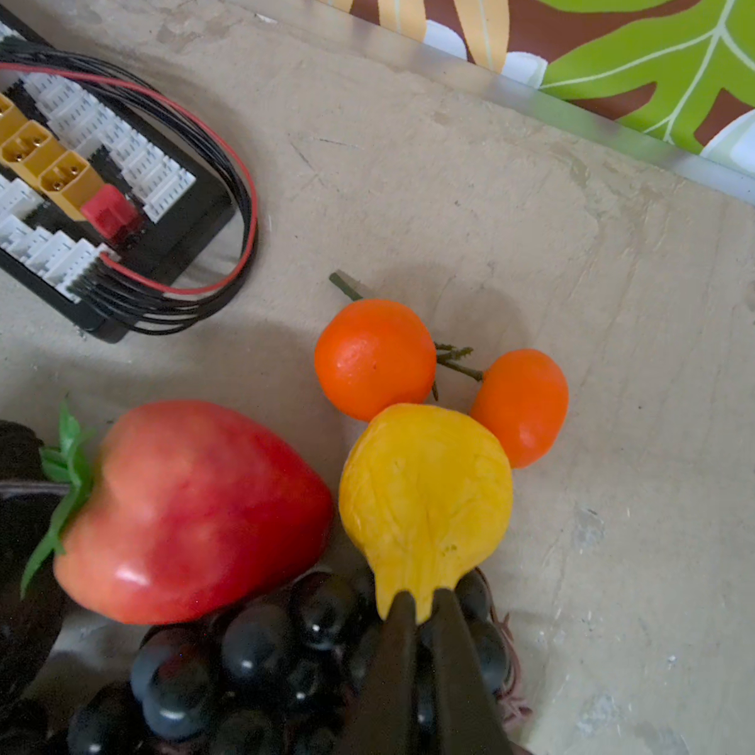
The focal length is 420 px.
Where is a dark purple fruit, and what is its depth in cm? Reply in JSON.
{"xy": [104, 727], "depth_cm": 11.1}
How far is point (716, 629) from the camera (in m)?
0.194
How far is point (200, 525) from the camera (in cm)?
11.1
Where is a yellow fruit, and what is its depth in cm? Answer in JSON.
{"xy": [427, 478], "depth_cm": 12.0}
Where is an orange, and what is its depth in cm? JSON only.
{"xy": [377, 355], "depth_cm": 14.1}
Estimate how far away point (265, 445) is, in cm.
13.1
